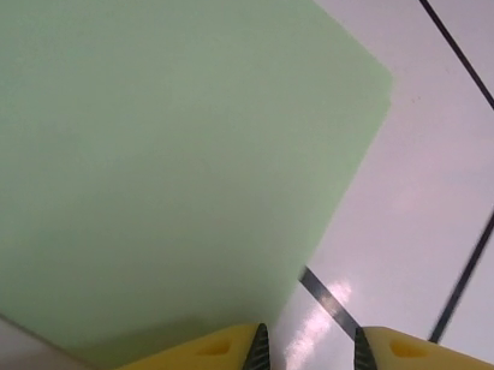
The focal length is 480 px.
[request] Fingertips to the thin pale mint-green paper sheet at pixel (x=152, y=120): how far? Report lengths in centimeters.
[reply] 5.6 cm away.
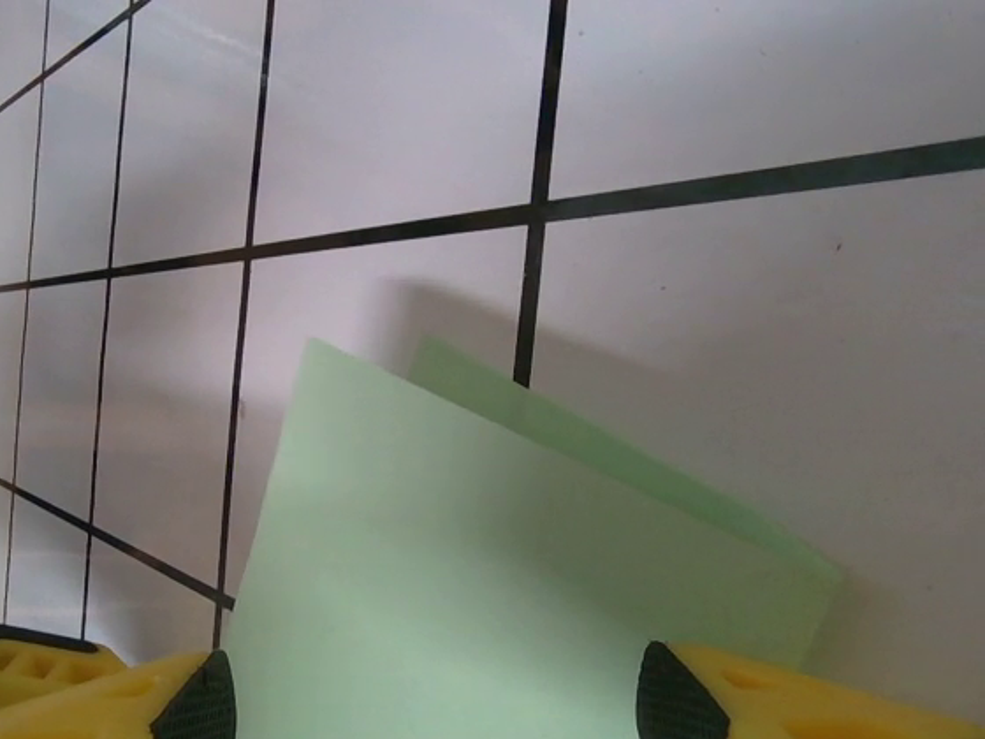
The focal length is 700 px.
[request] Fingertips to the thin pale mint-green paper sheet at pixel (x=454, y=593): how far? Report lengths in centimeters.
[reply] 3.8 cm away.
